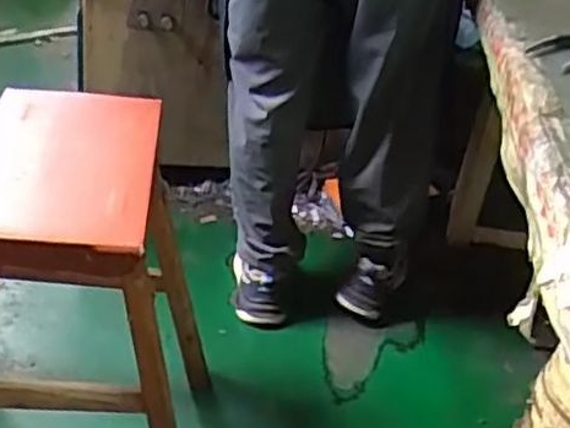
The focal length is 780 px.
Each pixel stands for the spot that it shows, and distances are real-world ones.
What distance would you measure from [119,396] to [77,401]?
0.181 feet

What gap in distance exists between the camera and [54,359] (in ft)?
4.795

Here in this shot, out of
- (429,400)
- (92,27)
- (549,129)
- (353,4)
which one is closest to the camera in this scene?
(549,129)

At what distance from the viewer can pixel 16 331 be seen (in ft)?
4.683

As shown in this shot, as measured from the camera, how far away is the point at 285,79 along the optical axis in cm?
134.3

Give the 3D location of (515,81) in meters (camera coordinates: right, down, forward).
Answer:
(0.264, -0.152, 0.901)

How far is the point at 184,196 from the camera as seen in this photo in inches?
75.28

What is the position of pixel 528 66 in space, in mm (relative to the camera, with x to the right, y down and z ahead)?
(290, -176, 937)

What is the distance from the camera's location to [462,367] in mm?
1538

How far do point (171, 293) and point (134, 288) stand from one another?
0.337 m

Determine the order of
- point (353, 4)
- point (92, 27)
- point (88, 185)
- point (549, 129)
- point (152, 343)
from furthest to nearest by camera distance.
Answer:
1. point (92, 27)
2. point (353, 4)
3. point (152, 343)
4. point (88, 185)
5. point (549, 129)

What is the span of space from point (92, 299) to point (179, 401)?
0.254 meters

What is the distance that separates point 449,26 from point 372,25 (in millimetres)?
261

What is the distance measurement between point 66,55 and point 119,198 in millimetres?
1958

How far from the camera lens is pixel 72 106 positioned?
3.570ft

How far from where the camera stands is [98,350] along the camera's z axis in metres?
1.435

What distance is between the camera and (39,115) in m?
1.068

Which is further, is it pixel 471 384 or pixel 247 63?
pixel 471 384

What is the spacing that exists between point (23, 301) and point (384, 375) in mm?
697

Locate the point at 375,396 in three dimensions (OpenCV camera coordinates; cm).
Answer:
(16.2, 32.7, 141.3)

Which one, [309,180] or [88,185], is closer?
[88,185]

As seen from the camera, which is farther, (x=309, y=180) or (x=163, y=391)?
(x=309, y=180)

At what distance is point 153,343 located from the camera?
1011mm
